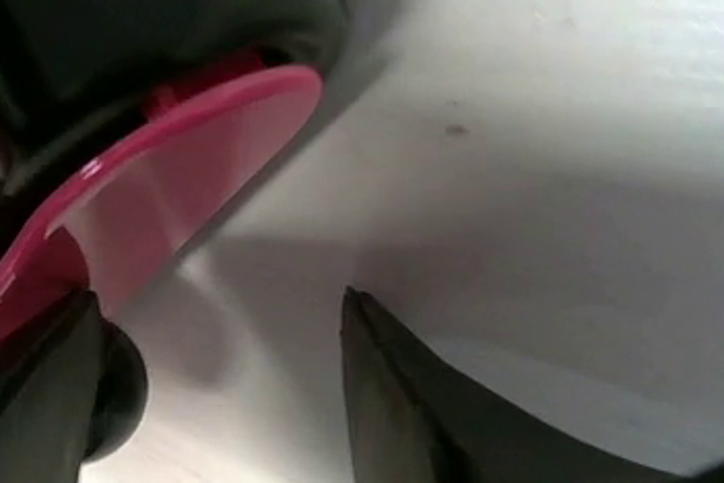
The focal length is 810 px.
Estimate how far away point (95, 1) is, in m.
0.084
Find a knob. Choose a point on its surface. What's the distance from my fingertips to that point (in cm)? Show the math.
Where the fingertips would meet: pixel (222, 308), depth ≈ 14.9 cm
Knob: pixel (116, 397), depth ≈ 15.4 cm
Forward = object depth − fingertip depth = 15.4 − 14.9 = 0.5 cm
Right of the fingertips ≈ -2.0 cm
Down from the fingertips ≈ 1.8 cm
Straight-line distance = √(forward² + right² + down²) = √(0.5² + (-2.0)² + 1.8²) = 2.7 cm
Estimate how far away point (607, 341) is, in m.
0.116
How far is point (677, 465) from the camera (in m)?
0.114
